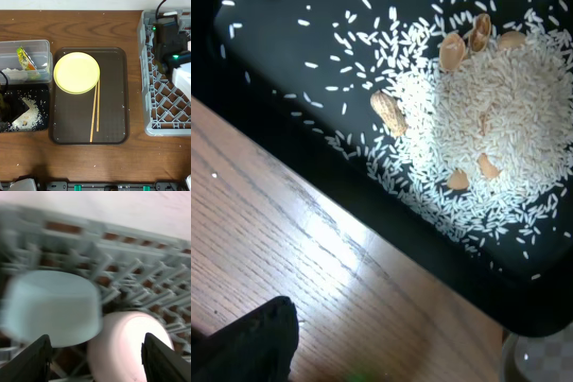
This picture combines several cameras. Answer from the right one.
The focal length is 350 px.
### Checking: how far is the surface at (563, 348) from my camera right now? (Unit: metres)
It's roughly 0.230m from the lens.

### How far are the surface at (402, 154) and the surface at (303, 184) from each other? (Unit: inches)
2.6in or so.

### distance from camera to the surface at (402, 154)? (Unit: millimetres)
Somewhere near 208mm.

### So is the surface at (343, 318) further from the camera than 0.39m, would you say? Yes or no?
No.

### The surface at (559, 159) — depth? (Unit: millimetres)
It's about 193mm away.

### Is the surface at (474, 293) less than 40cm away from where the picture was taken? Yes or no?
Yes.

